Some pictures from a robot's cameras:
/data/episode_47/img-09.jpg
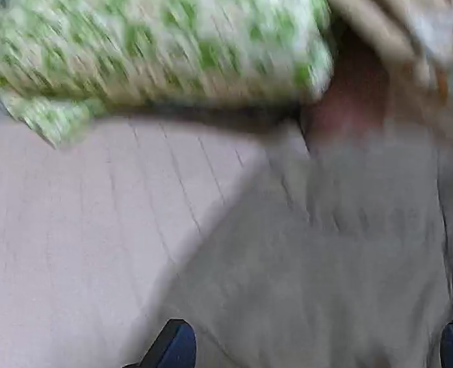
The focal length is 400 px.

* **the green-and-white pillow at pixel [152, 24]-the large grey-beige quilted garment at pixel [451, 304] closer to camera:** large grey-beige quilted garment
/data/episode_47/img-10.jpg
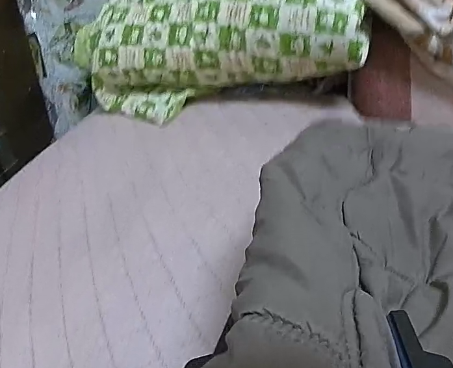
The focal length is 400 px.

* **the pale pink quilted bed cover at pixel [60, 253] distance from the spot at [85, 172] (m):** 0.19
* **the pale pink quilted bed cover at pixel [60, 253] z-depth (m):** 0.40
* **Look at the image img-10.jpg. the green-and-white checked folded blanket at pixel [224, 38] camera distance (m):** 0.58
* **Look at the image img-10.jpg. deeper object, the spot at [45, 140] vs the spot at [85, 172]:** spot at [45, 140]
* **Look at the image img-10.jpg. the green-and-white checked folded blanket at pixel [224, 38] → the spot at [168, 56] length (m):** 0.10
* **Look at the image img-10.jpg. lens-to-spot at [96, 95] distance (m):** 0.72
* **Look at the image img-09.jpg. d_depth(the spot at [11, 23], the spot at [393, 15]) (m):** 0.14
